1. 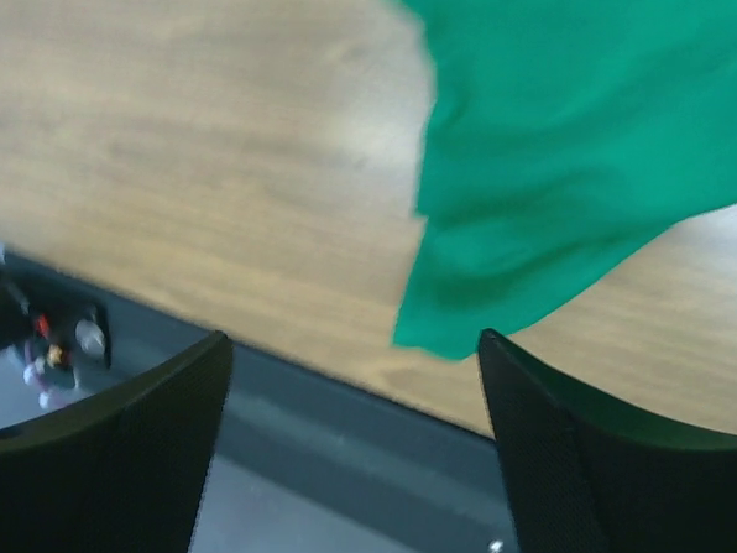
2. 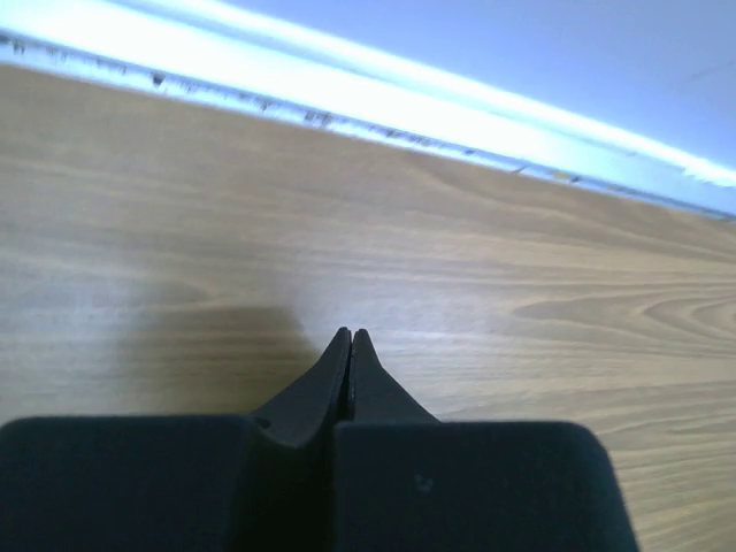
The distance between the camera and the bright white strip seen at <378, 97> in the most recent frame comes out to 203 mm.
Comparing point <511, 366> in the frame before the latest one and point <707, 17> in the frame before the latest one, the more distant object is point <707, 17> in the frame before the latest one.
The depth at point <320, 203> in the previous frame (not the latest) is 254 mm.
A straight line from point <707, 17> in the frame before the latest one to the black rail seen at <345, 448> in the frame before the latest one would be 294 mm long.
